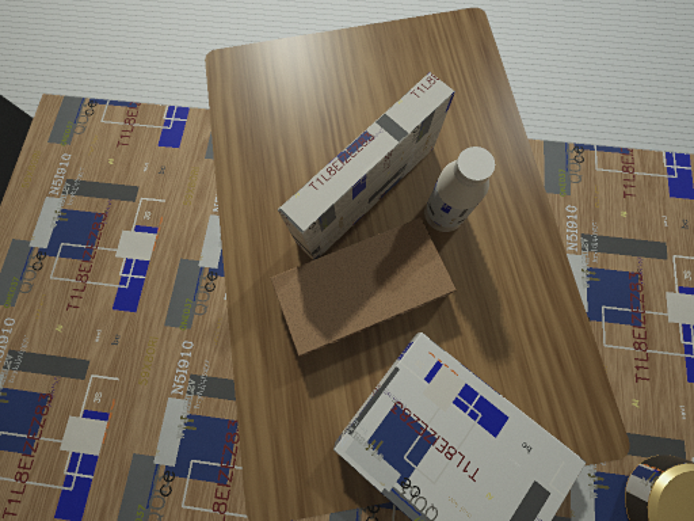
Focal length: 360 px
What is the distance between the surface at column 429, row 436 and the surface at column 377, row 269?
15 centimetres.
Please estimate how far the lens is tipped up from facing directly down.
14°.
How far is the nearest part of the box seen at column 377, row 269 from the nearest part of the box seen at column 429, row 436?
2 centimetres.
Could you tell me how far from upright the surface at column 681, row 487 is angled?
90°.
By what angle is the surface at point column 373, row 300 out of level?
0°.
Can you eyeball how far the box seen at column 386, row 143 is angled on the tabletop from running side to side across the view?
45°.
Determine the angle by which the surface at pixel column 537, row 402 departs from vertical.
90°.
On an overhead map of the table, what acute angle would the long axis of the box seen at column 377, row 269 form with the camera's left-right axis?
22°.
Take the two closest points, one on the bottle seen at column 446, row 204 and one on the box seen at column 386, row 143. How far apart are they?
4 centimetres.
